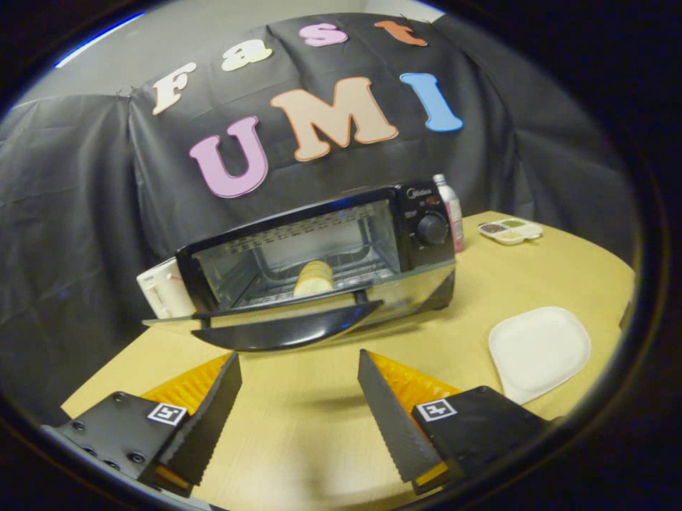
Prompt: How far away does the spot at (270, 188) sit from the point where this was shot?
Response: roughly 27.6 inches

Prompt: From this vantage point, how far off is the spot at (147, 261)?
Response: roughly 27.1 inches

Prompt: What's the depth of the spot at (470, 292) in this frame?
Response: roughly 13.3 inches

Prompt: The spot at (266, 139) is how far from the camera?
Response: roughly 25.2 inches

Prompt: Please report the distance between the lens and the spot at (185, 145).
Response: roughly 25.2 inches

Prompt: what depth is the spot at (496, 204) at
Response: roughly 27.9 inches

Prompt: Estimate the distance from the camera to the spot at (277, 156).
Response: roughly 26.1 inches

